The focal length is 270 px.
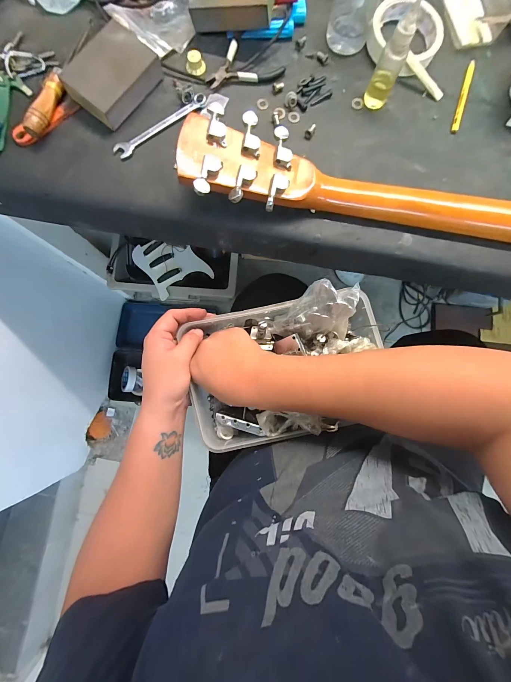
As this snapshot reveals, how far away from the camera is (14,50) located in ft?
1.101

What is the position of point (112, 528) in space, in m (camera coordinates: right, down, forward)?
(-0.167, 0.218, 0.310)

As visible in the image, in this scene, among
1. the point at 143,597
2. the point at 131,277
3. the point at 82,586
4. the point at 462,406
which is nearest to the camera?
the point at 462,406

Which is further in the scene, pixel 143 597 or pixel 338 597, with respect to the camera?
pixel 143 597

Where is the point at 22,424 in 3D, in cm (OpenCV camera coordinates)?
(-59.5, 21.2, 67.8)

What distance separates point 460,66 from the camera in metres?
0.358

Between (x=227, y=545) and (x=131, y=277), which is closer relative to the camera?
(x=227, y=545)

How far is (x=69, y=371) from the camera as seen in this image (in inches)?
31.43

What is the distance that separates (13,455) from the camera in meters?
0.676

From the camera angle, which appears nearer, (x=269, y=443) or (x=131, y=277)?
(x=269, y=443)

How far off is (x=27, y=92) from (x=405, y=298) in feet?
3.771

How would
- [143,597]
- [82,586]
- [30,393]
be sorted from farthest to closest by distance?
[30,393]
[82,586]
[143,597]

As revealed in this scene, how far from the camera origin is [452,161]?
0.345 metres

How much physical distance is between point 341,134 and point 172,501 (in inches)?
20.83

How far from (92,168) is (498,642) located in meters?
0.534

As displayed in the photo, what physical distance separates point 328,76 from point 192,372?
0.432m

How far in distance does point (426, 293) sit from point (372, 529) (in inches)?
41.06

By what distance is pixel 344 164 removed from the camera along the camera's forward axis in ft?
1.131

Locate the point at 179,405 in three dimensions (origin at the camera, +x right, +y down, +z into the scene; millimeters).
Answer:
(-101, 85, 350)

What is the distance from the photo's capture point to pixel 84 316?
85.3 cm

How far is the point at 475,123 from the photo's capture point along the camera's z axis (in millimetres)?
349

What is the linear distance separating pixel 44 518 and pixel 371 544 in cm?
107.3

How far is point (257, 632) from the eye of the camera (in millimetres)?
168
